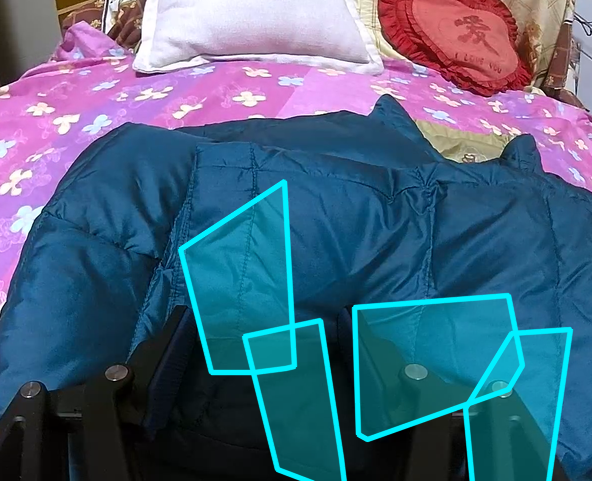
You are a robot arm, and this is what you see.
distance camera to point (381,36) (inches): 23.6
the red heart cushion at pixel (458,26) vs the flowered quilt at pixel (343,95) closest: flowered quilt
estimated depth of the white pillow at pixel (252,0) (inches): 15.1
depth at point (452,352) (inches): 4.3
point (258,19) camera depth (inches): 15.5
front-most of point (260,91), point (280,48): point (260,91)
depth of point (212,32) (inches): 15.1
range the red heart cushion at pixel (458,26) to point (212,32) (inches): 22.7
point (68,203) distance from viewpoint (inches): 4.3
